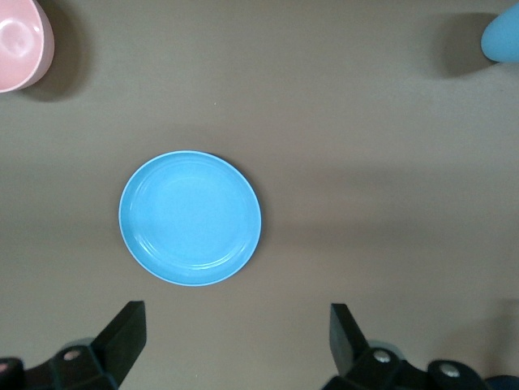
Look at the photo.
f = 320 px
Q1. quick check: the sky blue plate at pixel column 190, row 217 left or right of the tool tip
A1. left

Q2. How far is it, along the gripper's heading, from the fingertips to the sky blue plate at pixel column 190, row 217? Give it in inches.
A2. 11.7

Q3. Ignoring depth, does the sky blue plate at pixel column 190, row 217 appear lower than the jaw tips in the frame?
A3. no

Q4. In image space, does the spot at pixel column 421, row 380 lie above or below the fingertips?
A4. below

